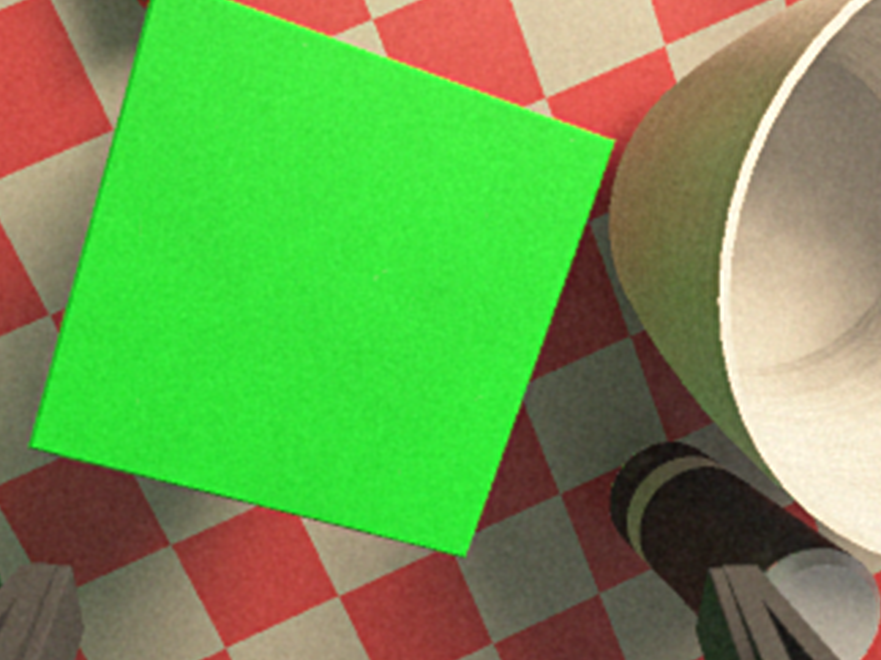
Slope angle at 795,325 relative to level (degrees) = 0
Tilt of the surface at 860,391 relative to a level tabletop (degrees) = 78
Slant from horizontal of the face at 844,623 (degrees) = 0
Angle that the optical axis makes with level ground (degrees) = 74
